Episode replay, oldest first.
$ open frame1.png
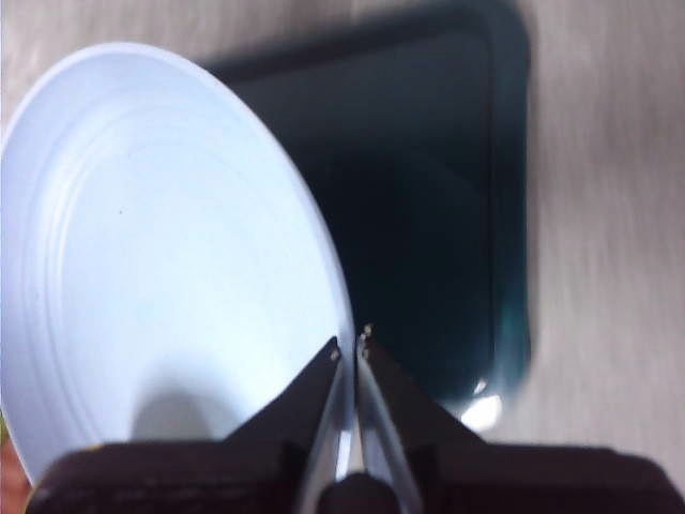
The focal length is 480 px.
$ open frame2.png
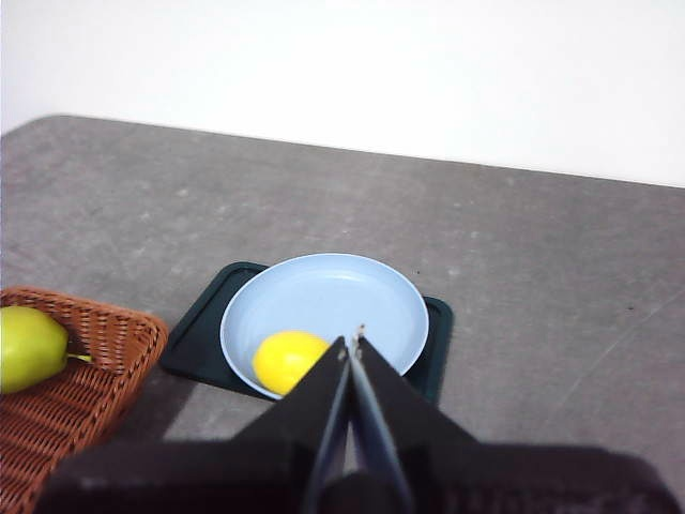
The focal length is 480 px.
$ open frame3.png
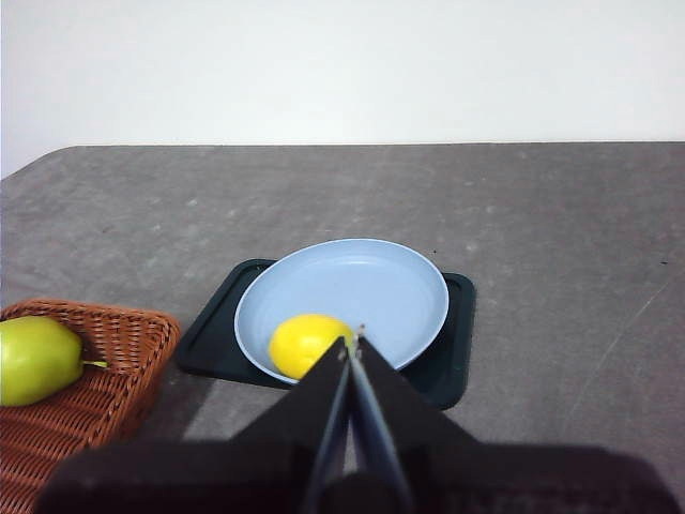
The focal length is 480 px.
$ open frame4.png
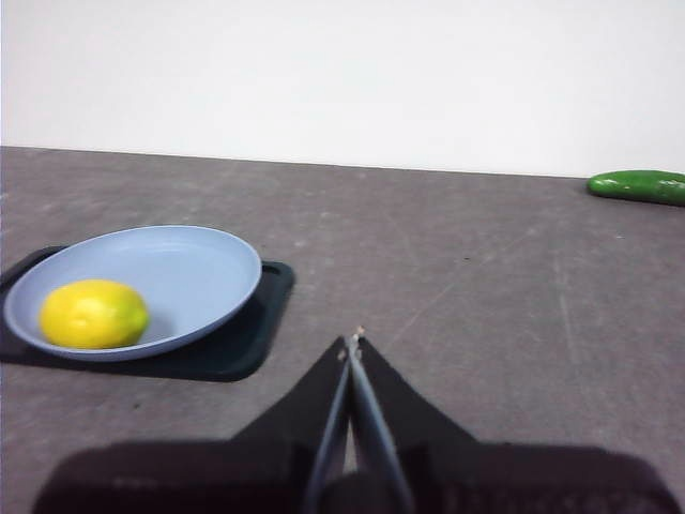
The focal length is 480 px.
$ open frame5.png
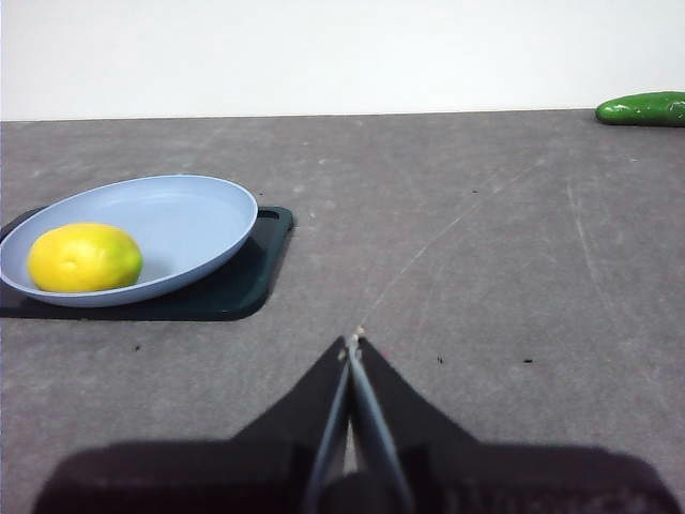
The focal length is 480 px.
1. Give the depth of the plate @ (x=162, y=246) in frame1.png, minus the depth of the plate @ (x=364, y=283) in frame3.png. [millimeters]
-310 mm.
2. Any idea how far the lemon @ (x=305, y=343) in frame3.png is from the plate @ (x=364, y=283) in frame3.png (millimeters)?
137 mm.
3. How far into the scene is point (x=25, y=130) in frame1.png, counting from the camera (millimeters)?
184 mm.
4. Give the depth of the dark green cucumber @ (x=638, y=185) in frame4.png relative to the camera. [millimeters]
677 mm.
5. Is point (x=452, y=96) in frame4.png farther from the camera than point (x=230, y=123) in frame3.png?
No.
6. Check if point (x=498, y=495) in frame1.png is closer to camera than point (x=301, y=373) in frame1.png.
Yes.
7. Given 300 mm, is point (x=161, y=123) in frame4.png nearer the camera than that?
No.
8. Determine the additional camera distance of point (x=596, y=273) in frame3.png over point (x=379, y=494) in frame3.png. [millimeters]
407 mm.
